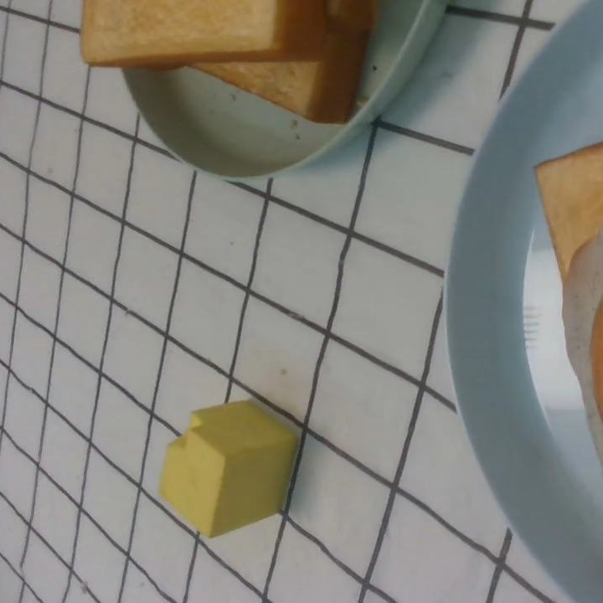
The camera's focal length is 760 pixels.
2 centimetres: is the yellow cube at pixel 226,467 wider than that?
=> Yes
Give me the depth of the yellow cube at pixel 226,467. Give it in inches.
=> It's about 11.4 inches away.
